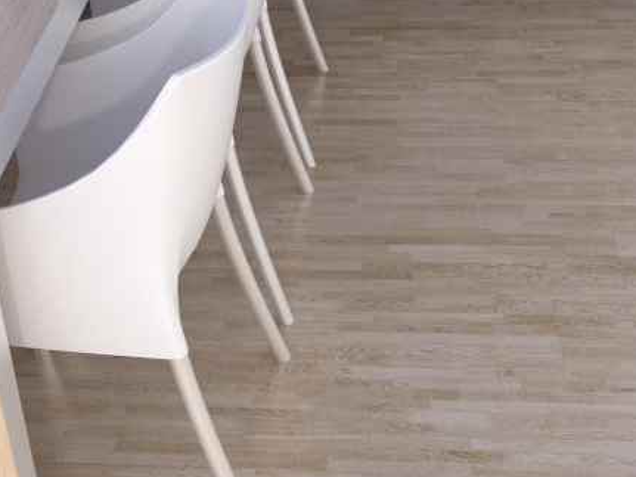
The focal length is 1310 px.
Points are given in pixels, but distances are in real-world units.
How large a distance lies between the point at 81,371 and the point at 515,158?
115 centimetres

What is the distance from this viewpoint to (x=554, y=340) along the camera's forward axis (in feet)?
7.97

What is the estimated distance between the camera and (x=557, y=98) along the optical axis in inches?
127

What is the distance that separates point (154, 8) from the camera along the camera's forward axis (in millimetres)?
2187

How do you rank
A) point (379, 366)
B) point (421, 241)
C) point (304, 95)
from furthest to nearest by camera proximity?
point (304, 95)
point (421, 241)
point (379, 366)

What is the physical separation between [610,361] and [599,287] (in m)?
0.23

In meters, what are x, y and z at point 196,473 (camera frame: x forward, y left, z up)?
(2.15, 0.20, -0.39)

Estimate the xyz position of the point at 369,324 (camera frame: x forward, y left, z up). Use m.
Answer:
(2.48, -0.10, -0.16)

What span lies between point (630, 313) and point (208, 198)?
1.01 meters

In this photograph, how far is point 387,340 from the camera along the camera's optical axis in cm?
244

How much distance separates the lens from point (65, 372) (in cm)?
238

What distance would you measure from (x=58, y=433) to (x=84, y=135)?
0.52m

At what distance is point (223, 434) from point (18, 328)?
53 centimetres

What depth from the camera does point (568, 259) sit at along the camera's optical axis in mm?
2648

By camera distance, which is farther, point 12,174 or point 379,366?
point 12,174

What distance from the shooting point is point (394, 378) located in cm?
235

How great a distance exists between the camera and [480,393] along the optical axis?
231 cm

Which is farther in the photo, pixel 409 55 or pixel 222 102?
pixel 409 55

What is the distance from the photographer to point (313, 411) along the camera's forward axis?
2275mm

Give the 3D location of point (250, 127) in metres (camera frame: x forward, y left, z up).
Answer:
(3.14, 0.16, 0.26)

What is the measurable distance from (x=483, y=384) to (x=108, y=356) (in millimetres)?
691

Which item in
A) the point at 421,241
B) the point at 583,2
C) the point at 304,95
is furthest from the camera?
the point at 583,2

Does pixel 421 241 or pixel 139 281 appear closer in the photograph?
pixel 139 281
